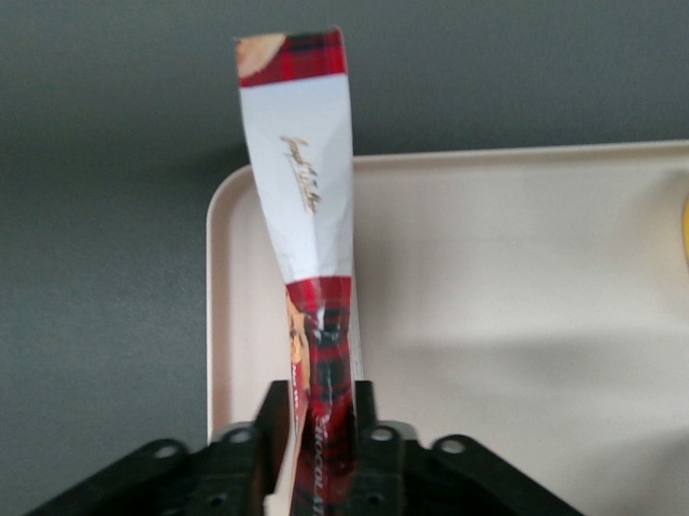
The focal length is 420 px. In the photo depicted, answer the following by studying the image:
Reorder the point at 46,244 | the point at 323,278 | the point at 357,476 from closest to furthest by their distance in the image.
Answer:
the point at 357,476, the point at 323,278, the point at 46,244

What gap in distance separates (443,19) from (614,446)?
26.8 cm

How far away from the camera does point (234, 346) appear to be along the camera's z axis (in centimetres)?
23.3

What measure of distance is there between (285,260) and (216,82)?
0.571 feet

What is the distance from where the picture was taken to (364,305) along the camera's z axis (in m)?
0.236

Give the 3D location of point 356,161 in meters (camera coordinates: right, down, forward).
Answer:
(0.005, -0.059, 0.243)

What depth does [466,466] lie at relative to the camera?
3.93 inches

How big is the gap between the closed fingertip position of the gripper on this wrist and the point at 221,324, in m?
0.092

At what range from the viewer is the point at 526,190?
0.796 feet

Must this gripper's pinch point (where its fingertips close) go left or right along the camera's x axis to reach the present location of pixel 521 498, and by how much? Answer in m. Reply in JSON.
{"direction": "right", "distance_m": 0.049}

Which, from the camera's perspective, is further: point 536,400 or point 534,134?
point 534,134

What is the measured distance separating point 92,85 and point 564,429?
0.345 m

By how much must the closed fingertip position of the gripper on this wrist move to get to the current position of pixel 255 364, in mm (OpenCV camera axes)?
(-39, 4, 68)

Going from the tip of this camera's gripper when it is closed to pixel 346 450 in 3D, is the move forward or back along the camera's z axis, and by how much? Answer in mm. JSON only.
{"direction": "back", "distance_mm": 31}

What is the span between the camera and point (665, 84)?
252 millimetres

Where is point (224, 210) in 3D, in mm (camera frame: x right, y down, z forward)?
(-71, -31, 239)

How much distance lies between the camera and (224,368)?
0.753ft

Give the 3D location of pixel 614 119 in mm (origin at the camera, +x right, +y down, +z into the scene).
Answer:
(161, -87, 250)

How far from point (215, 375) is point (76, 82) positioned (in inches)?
8.02

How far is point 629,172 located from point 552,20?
10.6 centimetres

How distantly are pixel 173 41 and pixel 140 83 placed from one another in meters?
0.034

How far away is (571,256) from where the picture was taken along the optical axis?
0.237 metres

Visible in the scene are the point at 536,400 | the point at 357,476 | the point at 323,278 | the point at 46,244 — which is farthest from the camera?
the point at 46,244

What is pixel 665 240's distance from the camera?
0.779 feet

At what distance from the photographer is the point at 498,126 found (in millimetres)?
251

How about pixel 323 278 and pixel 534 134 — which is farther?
pixel 534 134

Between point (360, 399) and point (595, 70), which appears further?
point (595, 70)
